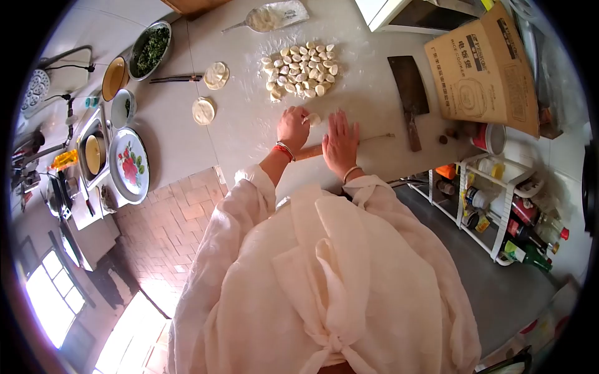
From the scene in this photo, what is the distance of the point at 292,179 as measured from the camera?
55.4 cm

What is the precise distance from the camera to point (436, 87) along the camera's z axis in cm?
44.4

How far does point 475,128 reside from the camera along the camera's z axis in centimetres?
43.4

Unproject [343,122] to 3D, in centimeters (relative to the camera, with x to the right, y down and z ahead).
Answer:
(9.9, -17.3, 47.6)

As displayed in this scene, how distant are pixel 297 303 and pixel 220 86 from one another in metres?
0.567

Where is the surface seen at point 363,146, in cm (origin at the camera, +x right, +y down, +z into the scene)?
(16.1, -11.4, 50.2)

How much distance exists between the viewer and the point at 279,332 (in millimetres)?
145

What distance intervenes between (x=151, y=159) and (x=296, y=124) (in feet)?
1.780

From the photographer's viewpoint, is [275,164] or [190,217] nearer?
[275,164]

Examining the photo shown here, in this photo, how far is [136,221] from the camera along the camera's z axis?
1488mm

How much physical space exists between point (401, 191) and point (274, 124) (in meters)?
1.082

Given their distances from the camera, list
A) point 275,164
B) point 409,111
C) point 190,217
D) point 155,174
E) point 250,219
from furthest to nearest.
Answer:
1. point 190,217
2. point 155,174
3. point 409,111
4. point 275,164
5. point 250,219

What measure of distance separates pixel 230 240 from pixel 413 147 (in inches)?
21.50

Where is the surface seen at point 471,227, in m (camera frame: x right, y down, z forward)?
(0.673, 0.159, 0.543)

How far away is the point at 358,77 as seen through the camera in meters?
0.461

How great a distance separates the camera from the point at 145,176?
54.9 centimetres

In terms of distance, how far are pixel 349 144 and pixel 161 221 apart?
1.882 meters

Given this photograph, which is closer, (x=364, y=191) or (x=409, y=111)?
(x=364, y=191)

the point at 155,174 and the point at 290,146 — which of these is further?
the point at 155,174

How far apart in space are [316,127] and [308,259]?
39.7 cm

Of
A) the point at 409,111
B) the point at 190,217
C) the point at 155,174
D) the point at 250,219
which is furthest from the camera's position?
the point at 190,217

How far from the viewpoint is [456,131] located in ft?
1.567

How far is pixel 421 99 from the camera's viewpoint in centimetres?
46.3
